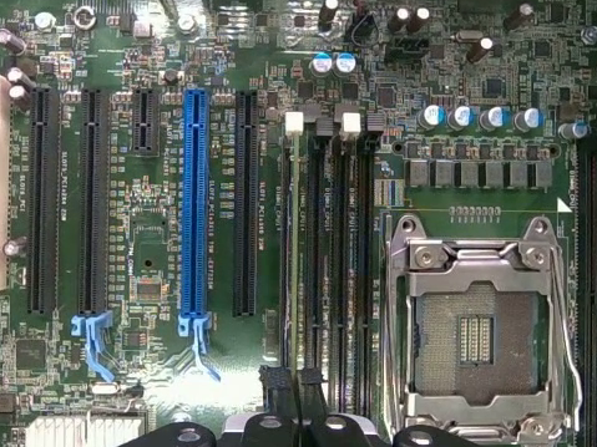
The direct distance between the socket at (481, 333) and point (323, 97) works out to 11.8 cm.
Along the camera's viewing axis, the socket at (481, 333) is 21.1 cm out.
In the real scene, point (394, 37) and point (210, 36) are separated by 7.7 cm, point to point.
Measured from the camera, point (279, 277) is 20.4 cm away.
